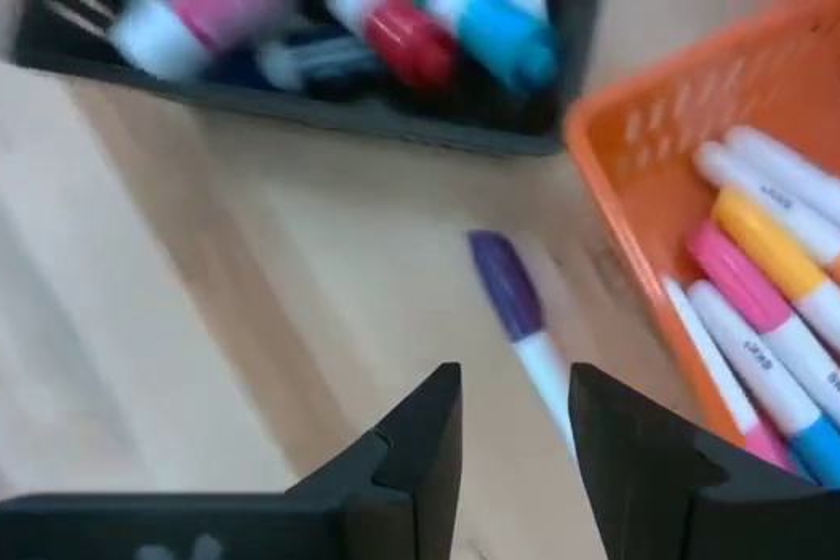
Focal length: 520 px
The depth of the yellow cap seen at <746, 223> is 6 inches.
